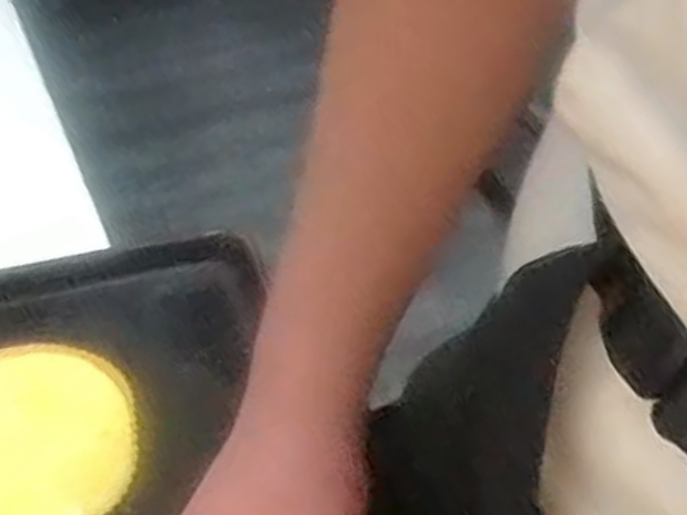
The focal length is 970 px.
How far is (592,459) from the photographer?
280 mm

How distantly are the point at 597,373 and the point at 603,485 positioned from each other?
3.2cm

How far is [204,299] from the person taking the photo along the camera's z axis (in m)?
0.724

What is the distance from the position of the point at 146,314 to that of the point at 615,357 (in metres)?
0.491

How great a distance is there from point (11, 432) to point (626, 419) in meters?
0.437

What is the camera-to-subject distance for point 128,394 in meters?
0.620

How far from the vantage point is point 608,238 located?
27.0cm

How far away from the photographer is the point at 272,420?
38.0cm

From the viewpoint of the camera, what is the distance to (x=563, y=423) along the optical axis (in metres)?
0.288

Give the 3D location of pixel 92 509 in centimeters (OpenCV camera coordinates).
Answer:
(-14.7, 14.8, 55.6)

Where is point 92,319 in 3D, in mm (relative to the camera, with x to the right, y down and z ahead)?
(-184, 46, 699)

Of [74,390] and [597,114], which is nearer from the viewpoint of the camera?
[597,114]

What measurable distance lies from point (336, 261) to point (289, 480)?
0.088m

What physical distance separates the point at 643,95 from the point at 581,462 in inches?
4.78

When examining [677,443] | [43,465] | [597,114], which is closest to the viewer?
[597,114]

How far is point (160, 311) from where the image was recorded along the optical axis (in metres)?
0.713

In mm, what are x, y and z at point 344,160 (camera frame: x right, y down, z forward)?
(0, -38, 383)

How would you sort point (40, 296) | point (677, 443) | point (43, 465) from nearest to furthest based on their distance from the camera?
point (677, 443)
point (43, 465)
point (40, 296)

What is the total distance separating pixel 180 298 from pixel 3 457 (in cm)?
18.8

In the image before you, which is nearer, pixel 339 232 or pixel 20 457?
pixel 339 232

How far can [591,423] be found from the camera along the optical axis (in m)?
0.280

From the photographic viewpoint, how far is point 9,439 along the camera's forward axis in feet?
1.935
